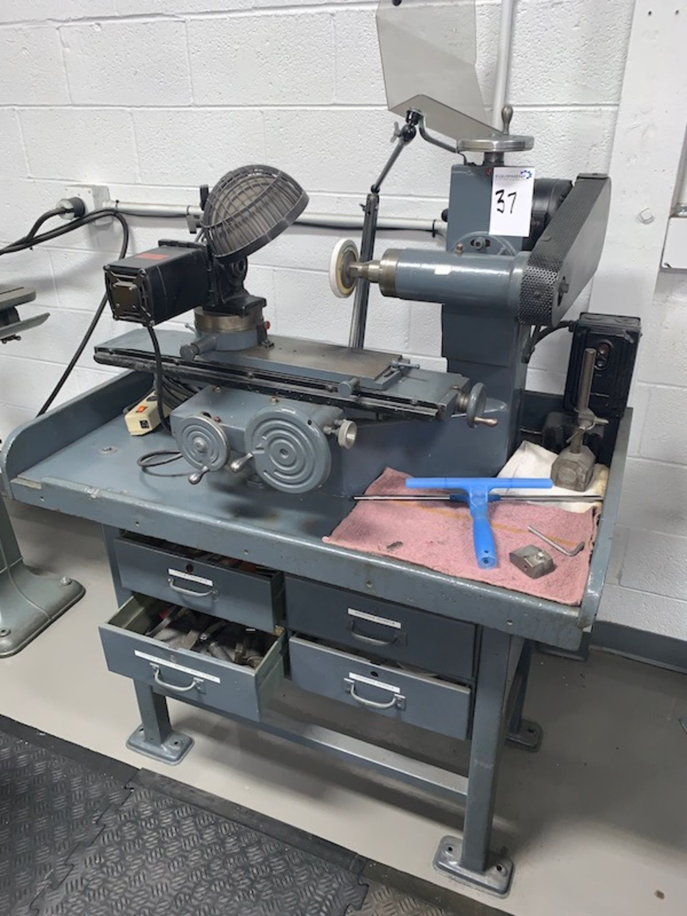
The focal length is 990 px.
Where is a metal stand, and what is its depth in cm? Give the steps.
Position in the image: (401, 767)
Edge pixels: (135, 731), (497, 767)
Size in the image = √((497 - 135)² + (767 - 731)²) = 364 px
Real size ≈ 68.8 cm
Distance from the camera = focal length · real size / size in the image = 990 · 68.8 / 364 = 187.1 cm
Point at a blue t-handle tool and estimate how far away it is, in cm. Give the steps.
Position in the image: (481, 503)
Edge pixels: (406, 481), (549, 488)
Size in the image = √((549 - 406)² + (488 - 481)²) = 143 px
Real size ≈ 23.5 cm
Distance from the camera = focal length · real size / size in the image = 990 · 23.5 / 143 = 162.7 cm
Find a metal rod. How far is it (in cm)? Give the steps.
Position in the image: (501, 496)
Edge pixels: (355, 496), (602, 498)
Size in the image = √((602 - 355)² + (498 - 496)²) = 247 px
Real size ≈ 41.6 cm
Distance from the camera = focal length · real size / size in the image = 990 · 41.6 / 247 = 166.7 cm
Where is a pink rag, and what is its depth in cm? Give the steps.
Position in the image: (454, 538)
Edge pixels: (344, 519), (589, 558)
Size in the image = √((589 - 344)² + (558 - 519)²) = 248 px
Real size ≈ 39.5 cm
Distance from the camera = focal length · real size / size in the image = 990 · 39.5 / 248 = 157.7 cm
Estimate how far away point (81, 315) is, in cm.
263.7
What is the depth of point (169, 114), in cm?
223.7
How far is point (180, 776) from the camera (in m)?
2.115
